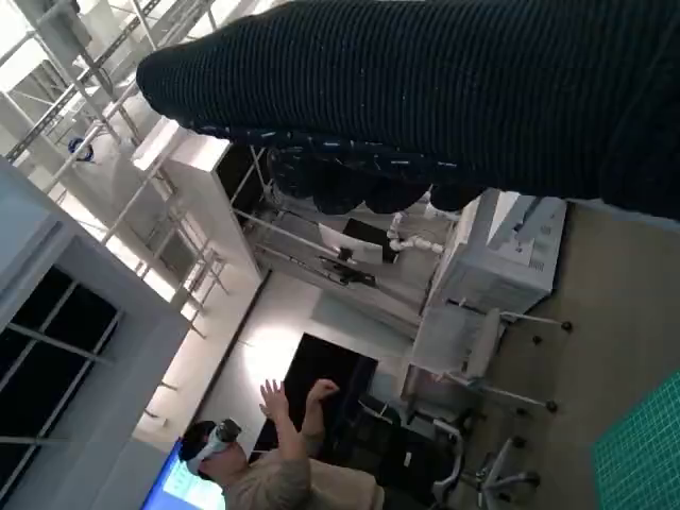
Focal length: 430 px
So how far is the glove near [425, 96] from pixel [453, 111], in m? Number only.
0.005

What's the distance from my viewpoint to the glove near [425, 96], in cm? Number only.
6.9

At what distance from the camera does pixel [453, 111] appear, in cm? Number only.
6.8

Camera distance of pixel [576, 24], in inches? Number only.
2.3

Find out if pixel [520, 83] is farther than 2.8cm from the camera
Yes.

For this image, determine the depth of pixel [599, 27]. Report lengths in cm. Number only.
5.7

